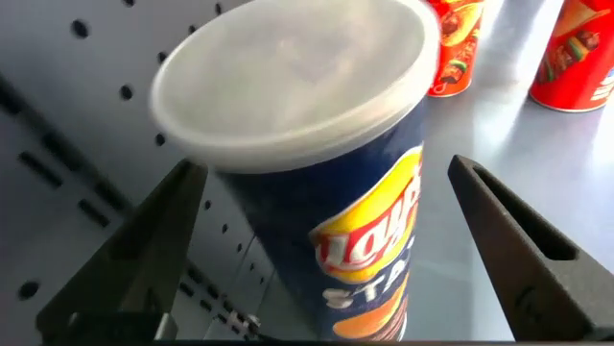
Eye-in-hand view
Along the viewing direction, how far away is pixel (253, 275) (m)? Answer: 0.240 meters
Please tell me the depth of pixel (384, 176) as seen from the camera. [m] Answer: 0.078 meters
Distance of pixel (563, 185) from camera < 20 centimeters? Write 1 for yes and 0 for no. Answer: 0
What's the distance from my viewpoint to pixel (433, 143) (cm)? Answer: 33.6 centimeters
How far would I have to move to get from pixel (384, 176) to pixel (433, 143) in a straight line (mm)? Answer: 284 millimeters
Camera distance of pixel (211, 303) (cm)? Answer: 19.6 centimeters
